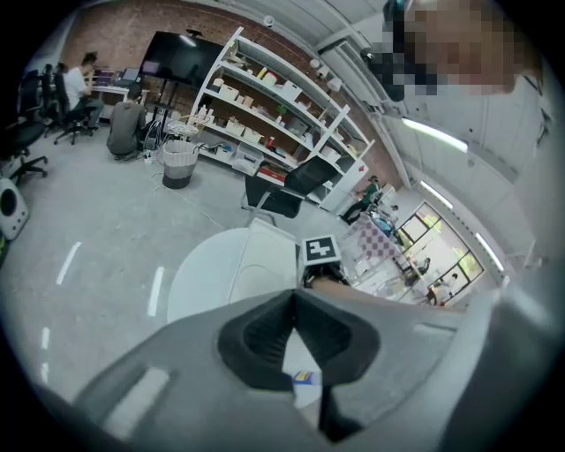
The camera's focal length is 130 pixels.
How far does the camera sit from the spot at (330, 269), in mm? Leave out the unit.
224

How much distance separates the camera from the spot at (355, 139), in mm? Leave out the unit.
2719

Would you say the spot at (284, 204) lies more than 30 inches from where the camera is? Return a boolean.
true

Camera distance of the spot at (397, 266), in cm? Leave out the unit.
395.7

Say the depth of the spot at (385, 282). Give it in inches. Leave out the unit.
94.7

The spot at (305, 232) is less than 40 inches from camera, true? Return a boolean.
false

